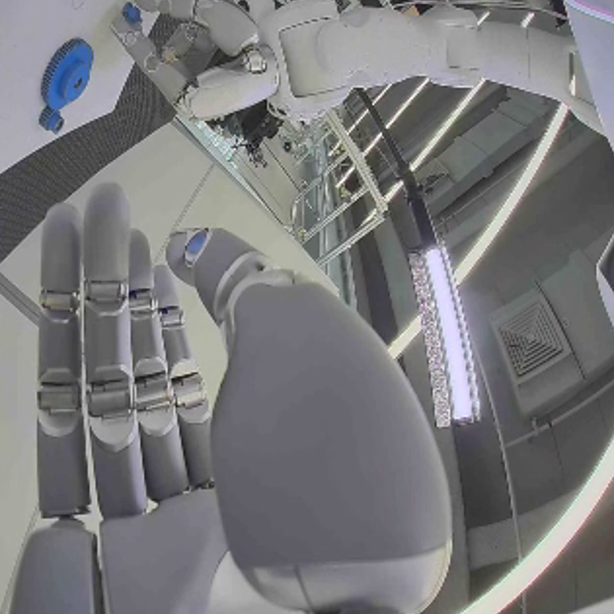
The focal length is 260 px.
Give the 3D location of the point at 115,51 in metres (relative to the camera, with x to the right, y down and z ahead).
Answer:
(-0.200, -0.251, 0.198)

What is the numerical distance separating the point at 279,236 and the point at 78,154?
0.992 meters

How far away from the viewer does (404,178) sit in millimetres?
692

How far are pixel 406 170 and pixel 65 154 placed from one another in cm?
75.5

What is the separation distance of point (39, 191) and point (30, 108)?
0.149 meters

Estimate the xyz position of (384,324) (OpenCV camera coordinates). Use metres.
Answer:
(0.663, 0.111, 2.220)

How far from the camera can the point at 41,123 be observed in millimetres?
146

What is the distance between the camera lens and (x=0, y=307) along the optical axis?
52.3cm

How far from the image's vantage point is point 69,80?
5.44 inches

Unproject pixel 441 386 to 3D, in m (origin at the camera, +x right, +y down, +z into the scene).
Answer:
(0.309, 0.135, 0.559)

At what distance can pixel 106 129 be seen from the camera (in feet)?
1.019

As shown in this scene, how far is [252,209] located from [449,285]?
34.39 inches

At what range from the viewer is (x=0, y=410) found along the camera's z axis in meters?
0.498

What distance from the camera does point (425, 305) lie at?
0.626 meters

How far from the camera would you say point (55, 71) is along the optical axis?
12.1 cm

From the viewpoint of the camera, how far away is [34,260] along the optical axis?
646mm
